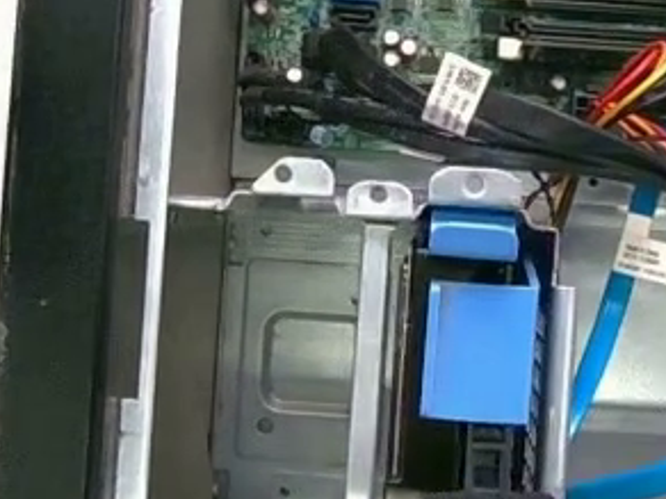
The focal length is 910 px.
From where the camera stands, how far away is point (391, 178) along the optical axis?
319 millimetres

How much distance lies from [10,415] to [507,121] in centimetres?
13.9

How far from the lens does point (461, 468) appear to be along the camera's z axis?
178 mm

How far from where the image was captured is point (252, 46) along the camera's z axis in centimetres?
31.2

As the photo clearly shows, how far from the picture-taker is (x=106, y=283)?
16.3cm

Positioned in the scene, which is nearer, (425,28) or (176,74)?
(176,74)

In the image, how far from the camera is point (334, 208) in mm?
177

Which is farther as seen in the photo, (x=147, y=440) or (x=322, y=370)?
(x=322, y=370)

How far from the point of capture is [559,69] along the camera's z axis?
0.299 meters

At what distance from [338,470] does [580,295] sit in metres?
0.107

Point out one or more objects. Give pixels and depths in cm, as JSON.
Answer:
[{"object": "cage", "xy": [286, 363], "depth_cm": 33.3}, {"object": "blue-tabbed disk", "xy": [480, 338], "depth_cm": 17.1}]

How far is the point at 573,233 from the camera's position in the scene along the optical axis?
1.045 ft

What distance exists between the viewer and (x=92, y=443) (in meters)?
0.163

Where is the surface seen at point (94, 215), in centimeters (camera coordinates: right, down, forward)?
(-4.1, -0.6, 16.0)

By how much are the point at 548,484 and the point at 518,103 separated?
10.0 cm

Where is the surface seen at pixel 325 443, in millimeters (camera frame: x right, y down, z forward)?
(-2, 69, 332)

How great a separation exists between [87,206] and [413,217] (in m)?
0.059
